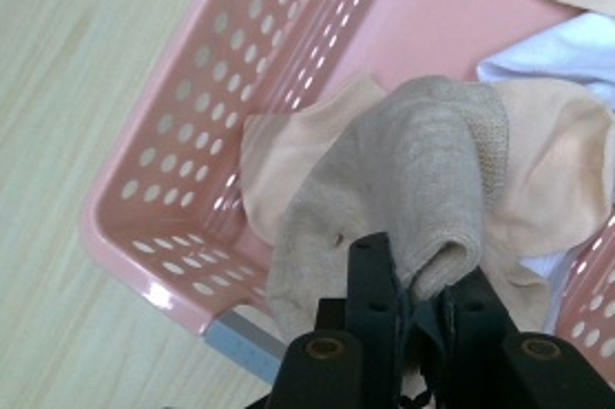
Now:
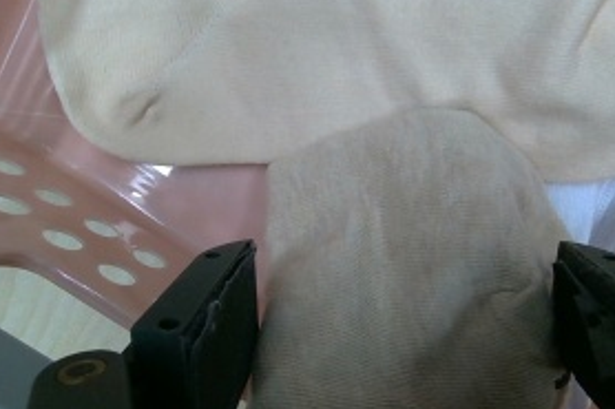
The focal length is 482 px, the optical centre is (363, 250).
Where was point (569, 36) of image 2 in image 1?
[517, 186]
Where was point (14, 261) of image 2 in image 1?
[248, 302]
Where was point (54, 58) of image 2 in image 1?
[246, 196]
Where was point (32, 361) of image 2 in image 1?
[276, 343]
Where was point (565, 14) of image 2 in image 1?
[513, 176]
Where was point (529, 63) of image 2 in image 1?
[498, 198]
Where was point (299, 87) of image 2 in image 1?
hidden
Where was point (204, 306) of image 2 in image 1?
on the gripper
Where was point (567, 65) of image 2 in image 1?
[517, 199]
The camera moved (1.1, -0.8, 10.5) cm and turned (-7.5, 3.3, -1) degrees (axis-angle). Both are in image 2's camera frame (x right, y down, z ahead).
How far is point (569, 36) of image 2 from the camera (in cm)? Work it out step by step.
Same point in image 1: (517, 186)
Lens distortion: small
Without the rotation = (517, 186) rotated by (7.5, -3.3, 1) degrees = (492, 124)
Shift in y = 124 - 36 = 88 px
Pixels from centre = 124 - 250 = -126 px
Depth = (focal length · move down - pixels from centre · move ahead) / shift = (482 · (-0.8) - (-126) · 10.5) / 88 = (-385.6 - (-1323)) / 88 = 937.4 / 88 = 10.7 cm
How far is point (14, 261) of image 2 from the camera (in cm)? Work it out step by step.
Same point in image 1: (248, 302)
Lens distortion: small
Without the rotation = (248, 302) rotated by (7.5, -3.3, 1) degrees = (219, 237)
Shift in x = 219 - 14 = 205 px
Pixels from centre = 219 - 363 = -144 px
Depth = (focal length · move right - pixels from centre · move ahead) / shift = (482 · 1.1 - (-144) · 10.5) / 205 = (530.2 - (-1512)) / 205 = 2042.2 / 205 = 10.0 cm
